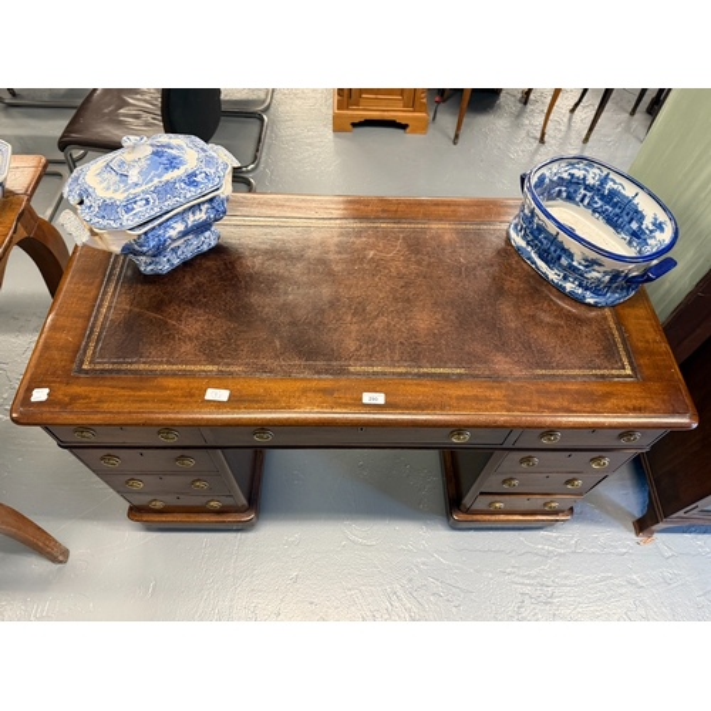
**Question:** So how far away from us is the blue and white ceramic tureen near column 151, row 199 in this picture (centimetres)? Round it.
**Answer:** Seen from the camera, the blue and white ceramic tureen near column 151, row 199 lies at a depth of 119 centimetres.

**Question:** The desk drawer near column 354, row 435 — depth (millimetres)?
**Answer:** The z-distance from the camera to the desk drawer near column 354, row 435 is 1248 millimetres.

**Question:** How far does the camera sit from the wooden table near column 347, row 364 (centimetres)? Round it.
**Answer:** The wooden table near column 347, row 364 has a depth from the camera of 121 centimetres.

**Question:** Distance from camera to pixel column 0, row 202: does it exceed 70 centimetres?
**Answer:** yes

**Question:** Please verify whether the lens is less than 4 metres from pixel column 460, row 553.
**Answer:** yes

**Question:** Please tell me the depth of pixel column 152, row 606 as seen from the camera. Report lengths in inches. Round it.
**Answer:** The depth of pixel column 152, row 606 is 62 inches.

